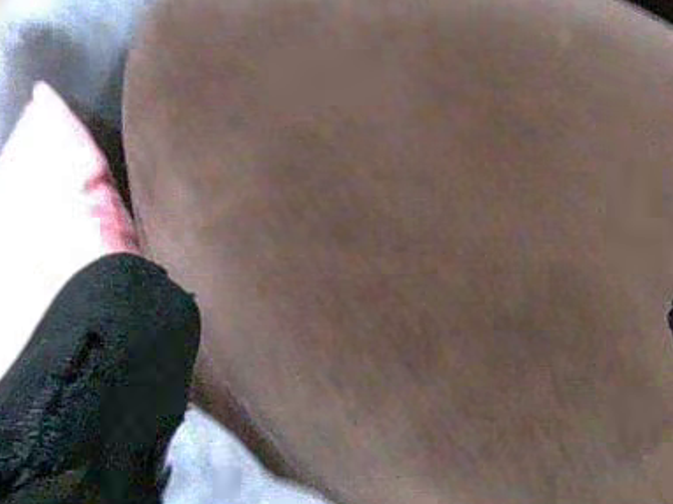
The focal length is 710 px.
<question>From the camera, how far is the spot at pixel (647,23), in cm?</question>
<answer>It's about 61 centimeters away.</answer>
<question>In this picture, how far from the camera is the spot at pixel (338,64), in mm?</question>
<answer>Around 456 millimeters.</answer>
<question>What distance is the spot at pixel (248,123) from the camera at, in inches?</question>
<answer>The depth is 17 inches.</answer>
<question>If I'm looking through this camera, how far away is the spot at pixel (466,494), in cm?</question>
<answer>Maybe 30 centimeters.</answer>
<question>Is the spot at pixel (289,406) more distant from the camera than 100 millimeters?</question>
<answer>Yes.</answer>
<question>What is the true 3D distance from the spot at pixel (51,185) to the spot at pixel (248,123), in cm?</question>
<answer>It's about 15 centimeters.</answer>
